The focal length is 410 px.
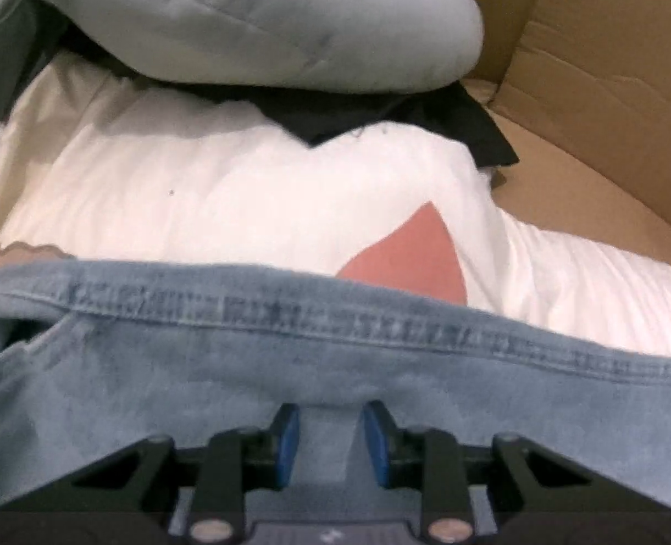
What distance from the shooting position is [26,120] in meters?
0.16

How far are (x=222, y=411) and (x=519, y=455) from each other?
8.8 cm

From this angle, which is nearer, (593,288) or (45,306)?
(45,306)

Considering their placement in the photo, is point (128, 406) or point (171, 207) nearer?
point (128, 406)

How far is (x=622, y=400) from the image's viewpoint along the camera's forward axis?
0.15 meters

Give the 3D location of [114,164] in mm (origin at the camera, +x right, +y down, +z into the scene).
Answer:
(-99, -51, 163)

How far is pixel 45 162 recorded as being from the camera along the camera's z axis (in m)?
0.16

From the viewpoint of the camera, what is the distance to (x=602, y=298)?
0.20 m

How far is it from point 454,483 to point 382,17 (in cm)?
21.4

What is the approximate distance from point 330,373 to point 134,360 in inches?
2.51

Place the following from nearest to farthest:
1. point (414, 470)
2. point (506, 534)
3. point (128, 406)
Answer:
point (506, 534) → point (414, 470) → point (128, 406)

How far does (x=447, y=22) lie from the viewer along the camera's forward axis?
20.4 centimetres

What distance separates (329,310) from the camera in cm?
12.6

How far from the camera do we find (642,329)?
186mm

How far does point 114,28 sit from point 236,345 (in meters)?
0.16

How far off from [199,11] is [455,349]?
18.4 centimetres

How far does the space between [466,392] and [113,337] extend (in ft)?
0.40

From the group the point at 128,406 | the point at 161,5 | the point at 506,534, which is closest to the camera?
the point at 506,534

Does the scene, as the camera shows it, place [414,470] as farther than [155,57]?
No

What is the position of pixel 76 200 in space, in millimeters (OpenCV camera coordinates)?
(-110, -34, 149)

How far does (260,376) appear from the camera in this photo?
12.5cm

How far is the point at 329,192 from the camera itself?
163 mm

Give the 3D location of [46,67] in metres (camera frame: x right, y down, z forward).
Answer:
(-0.155, -0.118, 0.162)
